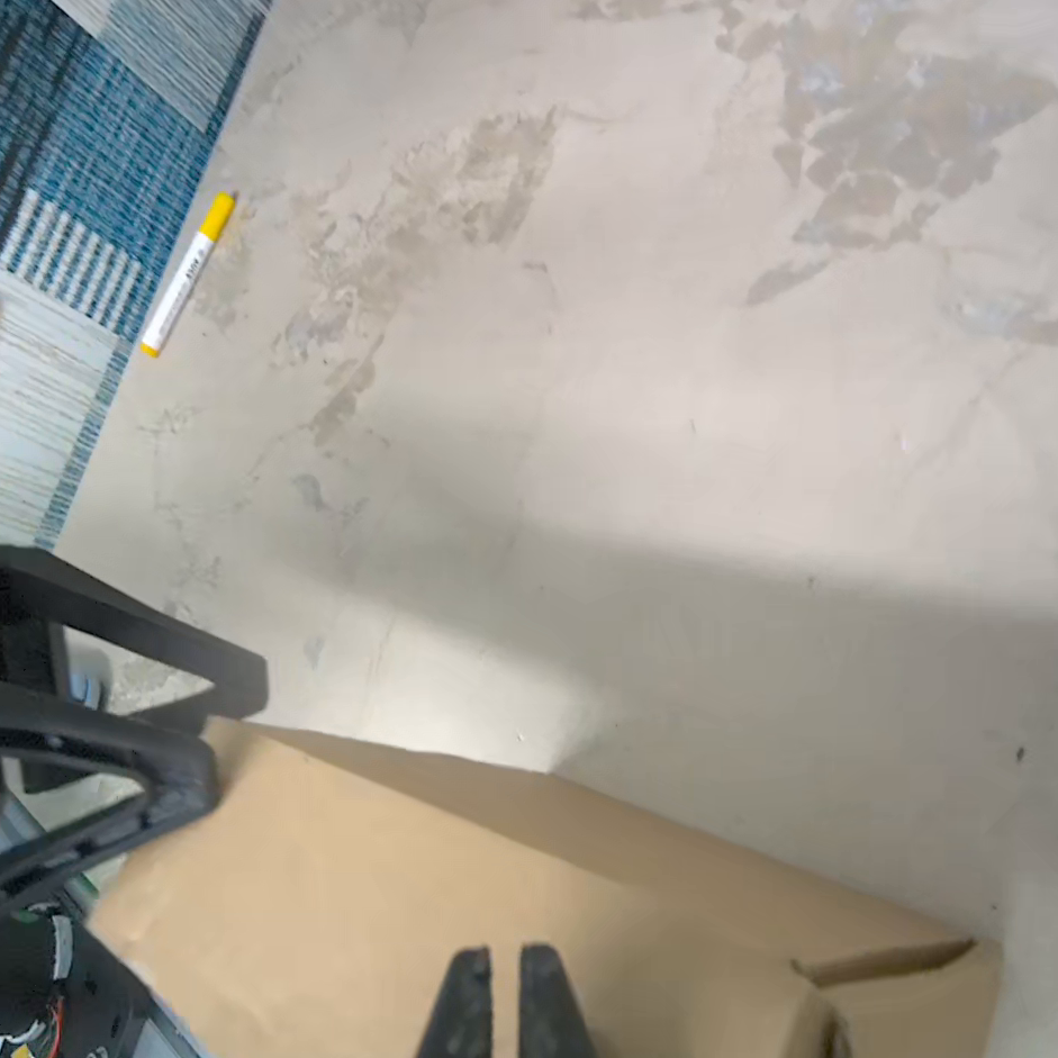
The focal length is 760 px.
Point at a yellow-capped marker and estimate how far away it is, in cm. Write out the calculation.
Pixel: (225, 202)
Opposite edges: (146, 352), (226, 193)
Size in the image = sqrt((226 - 146)^2 + (352 - 193)^2) = 178 px
Actual size ≈ 13.9 cm
Depth = focal length * actual size / size in the image = 760 * 13.9 / 178 = 59.3 cm
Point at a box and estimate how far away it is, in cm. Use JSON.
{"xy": [787, 1009], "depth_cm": 9.5}
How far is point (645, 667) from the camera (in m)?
0.295
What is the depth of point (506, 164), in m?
0.436
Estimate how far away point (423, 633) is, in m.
0.370
